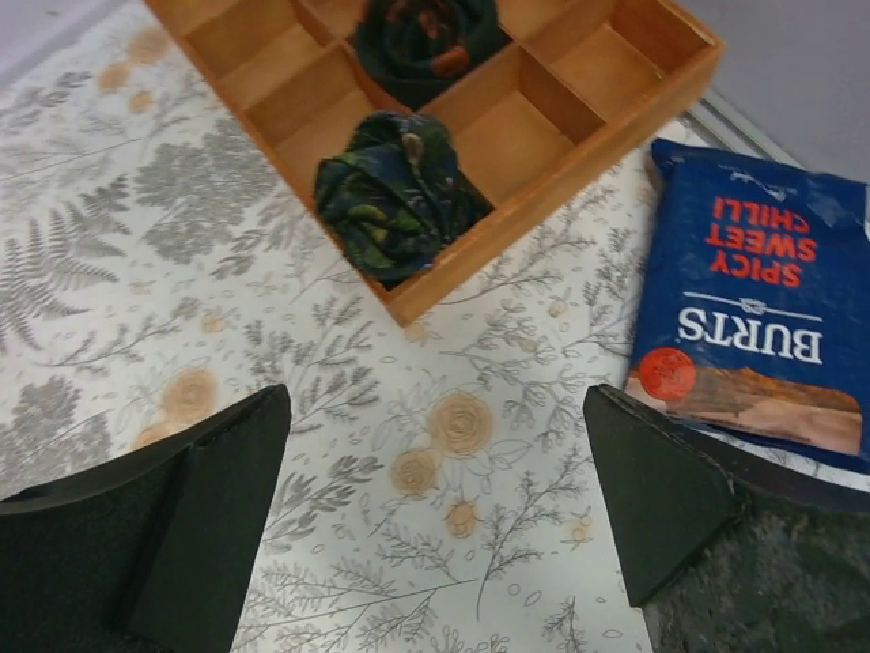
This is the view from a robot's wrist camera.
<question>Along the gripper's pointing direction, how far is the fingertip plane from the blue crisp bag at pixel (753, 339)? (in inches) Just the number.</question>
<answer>4.2</answer>
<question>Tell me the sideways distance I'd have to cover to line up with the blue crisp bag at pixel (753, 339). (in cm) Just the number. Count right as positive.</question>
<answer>+17.7</answer>
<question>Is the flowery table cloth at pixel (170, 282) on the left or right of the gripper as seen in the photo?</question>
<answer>left</answer>
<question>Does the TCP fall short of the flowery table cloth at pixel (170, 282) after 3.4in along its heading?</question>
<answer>yes</answer>
